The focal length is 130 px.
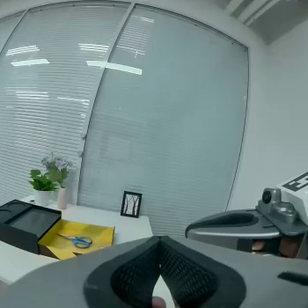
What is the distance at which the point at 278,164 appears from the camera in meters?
0.603

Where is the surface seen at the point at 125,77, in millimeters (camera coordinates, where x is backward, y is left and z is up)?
(-819, 186, 508)

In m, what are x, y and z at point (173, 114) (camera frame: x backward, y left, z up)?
(-0.850, -0.126, 0.255)

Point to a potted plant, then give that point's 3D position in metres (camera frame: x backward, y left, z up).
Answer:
(43,180), at (-0.626, 0.634, -0.135)

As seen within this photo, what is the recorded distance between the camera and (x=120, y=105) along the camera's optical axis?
0.811 meters

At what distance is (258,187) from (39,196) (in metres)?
1.306

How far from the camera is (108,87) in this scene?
805mm

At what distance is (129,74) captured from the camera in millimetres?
824

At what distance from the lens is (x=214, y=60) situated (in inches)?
35.68

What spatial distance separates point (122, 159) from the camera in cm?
80.3

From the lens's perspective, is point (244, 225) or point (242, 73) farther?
point (242, 73)

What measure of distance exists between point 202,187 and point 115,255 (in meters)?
0.889

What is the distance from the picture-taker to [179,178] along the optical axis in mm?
843

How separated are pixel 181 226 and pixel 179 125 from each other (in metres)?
0.696

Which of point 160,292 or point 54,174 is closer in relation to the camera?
point 160,292

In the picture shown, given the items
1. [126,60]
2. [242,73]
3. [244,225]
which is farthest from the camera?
[242,73]

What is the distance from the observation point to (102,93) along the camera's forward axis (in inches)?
31.46

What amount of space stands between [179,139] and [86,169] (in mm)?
618
